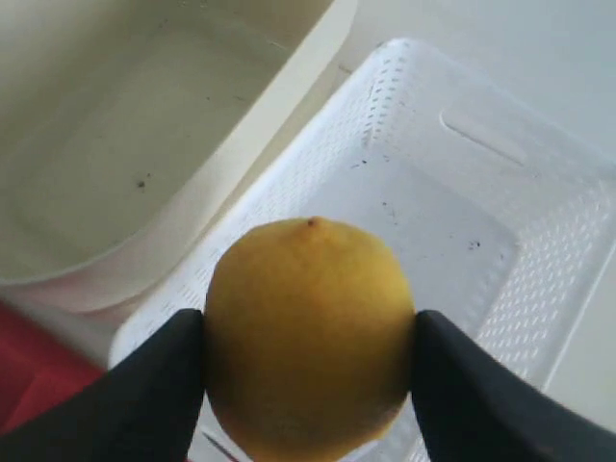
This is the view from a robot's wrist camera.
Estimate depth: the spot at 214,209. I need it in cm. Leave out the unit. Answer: 19.9
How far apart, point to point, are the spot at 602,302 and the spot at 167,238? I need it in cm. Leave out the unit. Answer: 26.7
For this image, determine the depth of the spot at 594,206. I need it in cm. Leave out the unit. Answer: 23.8
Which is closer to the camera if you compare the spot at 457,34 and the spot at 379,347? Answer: spot at 379,347
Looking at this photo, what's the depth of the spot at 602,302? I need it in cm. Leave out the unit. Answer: 29.3
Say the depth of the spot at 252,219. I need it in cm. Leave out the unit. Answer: 22.7
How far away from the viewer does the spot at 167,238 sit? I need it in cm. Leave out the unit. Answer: 16.6
